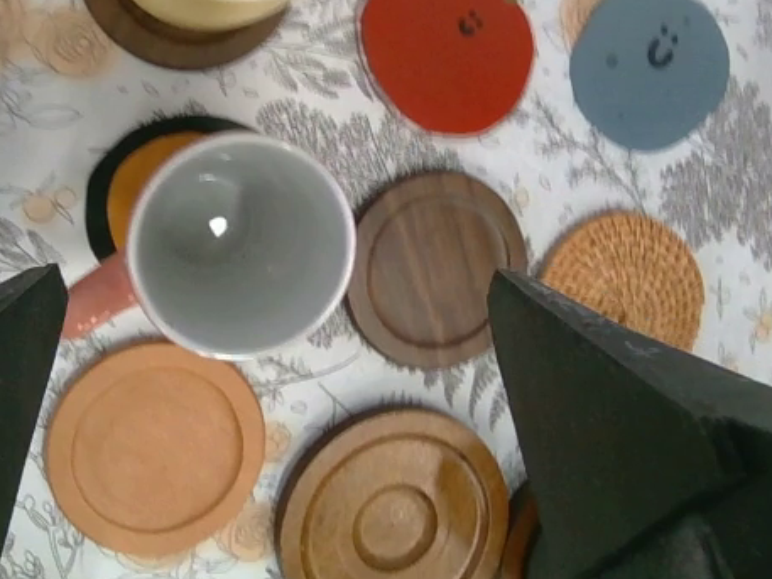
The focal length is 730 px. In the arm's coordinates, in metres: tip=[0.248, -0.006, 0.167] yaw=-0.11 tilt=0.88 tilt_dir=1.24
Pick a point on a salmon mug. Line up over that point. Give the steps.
Salmon mug: pixel (233, 262)
Where the gripper would land: (184, 231)
Error right in the picture ≈ 0.018 m
Error up in the picture ≈ -0.012 m
Picture right, in the arm's axes = (cos(yaw), sin(yaw)) = (cos(-0.11), sin(-0.11)) = (0.994, -0.110)
Picture up, in the arm's axes = (-sin(yaw), cos(yaw)) = (0.110, 0.994)
Move = error right * picture right + error up * picture up = 0.018 * (0.994, -0.110) + (-0.012) * (0.110, 0.994) = (0.017, -0.014) m
New position = tip + move = (0.248, -0.006) + (0.017, -0.014) = (0.265, -0.020) m
Distance to move = sqrt(0.017^2 + (-0.014)^2) = 0.022 m
Lined up already (within 0.02 m)? 0.022 >= 0.02, so no
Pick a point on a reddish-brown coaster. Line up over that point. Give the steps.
Reddish-brown coaster: pixel (436, 232)
Where the gripper would land: (184, 231)
Error right in the picture ≈ 0.112 m
Error up in the picture ≈ -0.003 m
Picture right, in the arm's axes = (cos(yaw), sin(yaw)) = (cos(-0.11), sin(-0.11)) = (0.994, -0.110)
Picture up, in the arm's axes = (-sin(yaw), cos(yaw)) = (0.110, 0.994)
Move = error right * picture right + error up * picture up = 0.112 * (0.994, -0.110) + (-0.003) * (0.110, 0.994) = (0.111, -0.015) m
New position = tip + move = (0.248, -0.006) + (0.111, -0.015) = (0.359, -0.021) m
Distance to move = sqrt(0.111^2 + (-0.015)^2) = 0.112 m
Lined up already (within 0.02 m)? 0.112 >= 0.02, so no
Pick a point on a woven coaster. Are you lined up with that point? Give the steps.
Woven coaster: pixel (620, 269)
Where the gripper would land: (184, 231)
Error right in the picture ≈ 0.210 m
Error up in the picture ≈ -0.023 m
Picture right, in the arm's axes = (cos(yaw), sin(yaw)) = (cos(-0.11), sin(-0.11)) = (0.994, -0.110)
Picture up, in the arm's axes = (-sin(yaw), cos(yaw)) = (0.110, 0.994)
Move = error right * picture right + error up * picture up = 0.210 * (0.994, -0.110) + (-0.023) * (0.110, 0.994) = (0.206, -0.046) m
New position = tip + move = (0.248, -0.006) + (0.206, -0.046) = (0.454, -0.052) m
Distance to move = sqrt(0.206^2 + (-0.046)^2) = 0.211 m
Lined up (within 0.02 m)? 0.211 >= 0.02, so no
